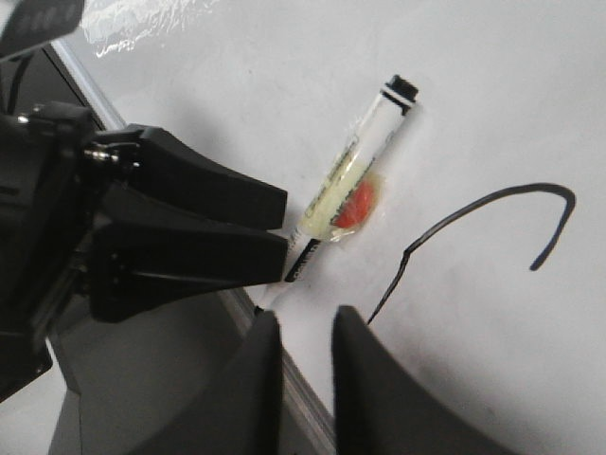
Along the viewing direction, how far away is the spot at pixel 32,385 in cm?
Answer:
39.6 cm from the camera.
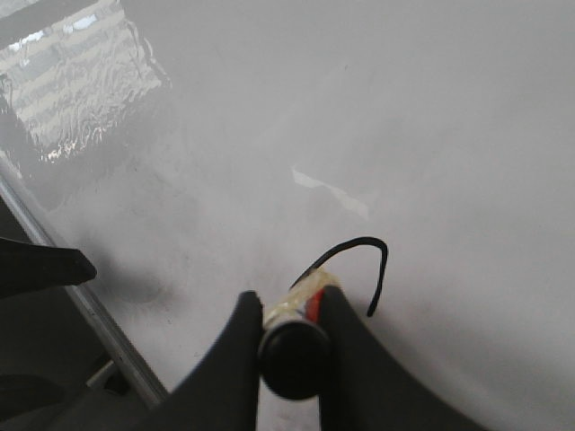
Along the viewing direction, how far away is the spot at pixel 172,403 in cm?
Answer:
6.7 cm from the camera.
